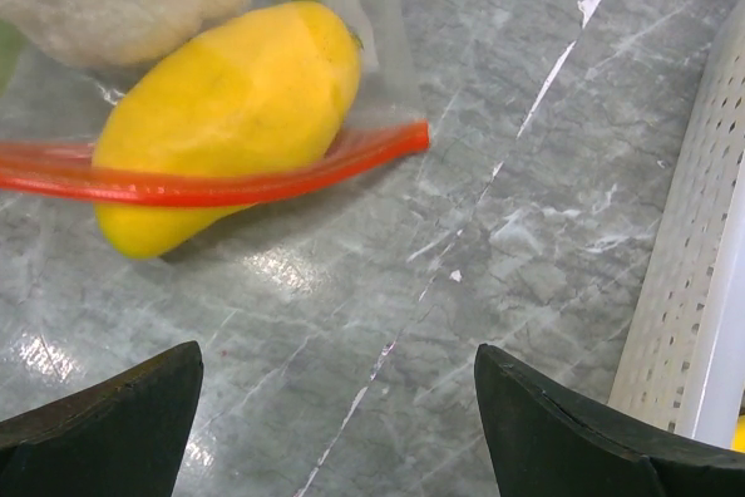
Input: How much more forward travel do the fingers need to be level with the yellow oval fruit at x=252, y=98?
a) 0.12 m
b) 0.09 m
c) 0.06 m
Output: b
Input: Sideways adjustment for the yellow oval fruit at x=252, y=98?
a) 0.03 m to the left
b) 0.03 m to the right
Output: a
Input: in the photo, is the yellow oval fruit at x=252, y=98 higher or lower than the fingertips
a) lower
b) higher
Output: b
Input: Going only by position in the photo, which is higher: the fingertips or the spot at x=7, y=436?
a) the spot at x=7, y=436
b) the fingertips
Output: b
